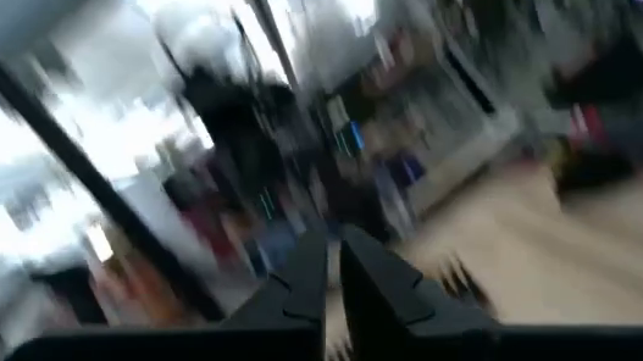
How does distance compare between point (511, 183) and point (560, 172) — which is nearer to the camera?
point (560, 172)

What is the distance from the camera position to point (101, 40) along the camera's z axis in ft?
8.930

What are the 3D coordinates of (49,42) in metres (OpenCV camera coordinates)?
(-1.878, -0.956, 2.633)

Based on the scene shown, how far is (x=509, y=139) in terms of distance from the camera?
715mm

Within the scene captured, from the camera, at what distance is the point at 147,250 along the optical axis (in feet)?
2.494

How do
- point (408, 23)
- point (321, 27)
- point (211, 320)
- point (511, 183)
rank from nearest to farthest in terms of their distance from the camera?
point (511, 183) → point (211, 320) → point (321, 27) → point (408, 23)

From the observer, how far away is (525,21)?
11.214 feet

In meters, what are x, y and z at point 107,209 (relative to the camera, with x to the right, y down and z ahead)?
(-0.413, 0.056, 0.750)

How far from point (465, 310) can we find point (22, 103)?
889mm

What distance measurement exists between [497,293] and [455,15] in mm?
3422

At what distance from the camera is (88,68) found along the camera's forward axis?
2698mm

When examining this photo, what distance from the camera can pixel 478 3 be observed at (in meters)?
3.380

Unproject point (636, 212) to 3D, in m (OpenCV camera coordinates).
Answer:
(0.314, 0.032, 0.407)

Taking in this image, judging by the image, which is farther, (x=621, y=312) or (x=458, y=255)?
(x=458, y=255)

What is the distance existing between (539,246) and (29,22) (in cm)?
314.7

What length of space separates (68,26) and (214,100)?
9.669ft

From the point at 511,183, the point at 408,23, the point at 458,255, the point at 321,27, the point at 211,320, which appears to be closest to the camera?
the point at 458,255

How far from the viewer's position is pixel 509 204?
1.935ft

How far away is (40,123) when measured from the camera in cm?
71.9

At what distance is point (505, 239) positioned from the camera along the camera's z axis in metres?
0.525

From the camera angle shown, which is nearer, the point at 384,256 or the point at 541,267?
the point at 384,256

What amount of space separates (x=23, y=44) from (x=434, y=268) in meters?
3.048

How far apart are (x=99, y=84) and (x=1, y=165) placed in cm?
82.3
